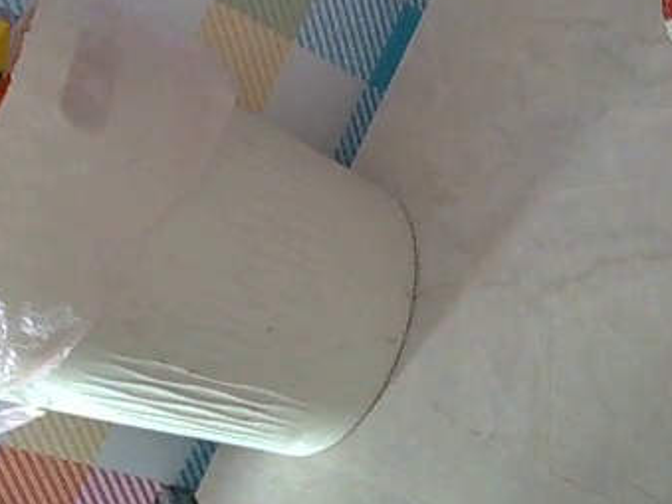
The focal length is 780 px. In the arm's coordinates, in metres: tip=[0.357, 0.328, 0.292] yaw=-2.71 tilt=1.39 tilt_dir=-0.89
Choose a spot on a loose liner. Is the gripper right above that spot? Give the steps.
Loose liner: pixel (84, 112)
Where the gripper would land: right of the picture
Error right in the picture ≈ -0.224 m
Error up in the picture ≈ 0.275 m
Picture right, in the arm's axes = (cos(yaw), sin(yaw)) = (cos(-2.71), sin(-2.71)) = (-0.908, -0.418)
Picture up, in the arm's axes = (-sin(yaw), cos(yaw)) = (0.418, -0.908)
Move = error right · picture right + error up · picture up = -0.224 · (-0.908, -0.418) + 0.275 · (0.418, -0.908) = (0.318, -0.156) m
Target = tip + move = (0.357, 0.328) + (0.318, -0.156) = (0.675, 0.172) m
Length of the move = √(0.318² + (-0.156)²) = 0.354 m
Lined up (within 0.02 m)? 0.354 ≥ 0.02, so no
